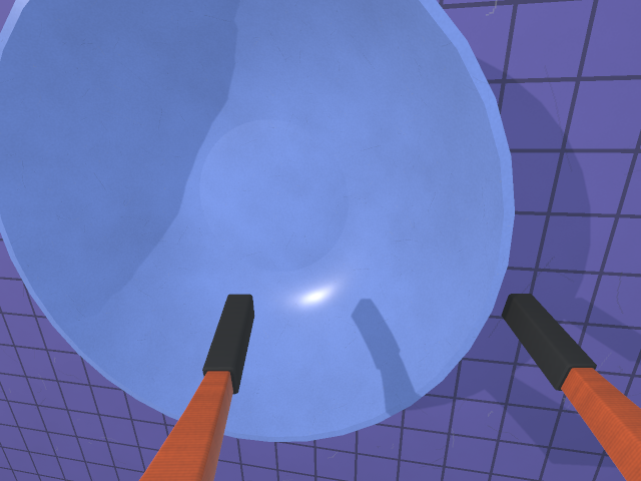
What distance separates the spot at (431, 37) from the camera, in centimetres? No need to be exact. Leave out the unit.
9

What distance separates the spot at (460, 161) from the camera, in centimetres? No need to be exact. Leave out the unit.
12

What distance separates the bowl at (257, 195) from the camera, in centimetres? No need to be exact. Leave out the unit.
18

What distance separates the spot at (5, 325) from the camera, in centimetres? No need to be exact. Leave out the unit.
25

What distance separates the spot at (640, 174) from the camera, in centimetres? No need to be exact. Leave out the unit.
15

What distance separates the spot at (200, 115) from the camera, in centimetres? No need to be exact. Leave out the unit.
16

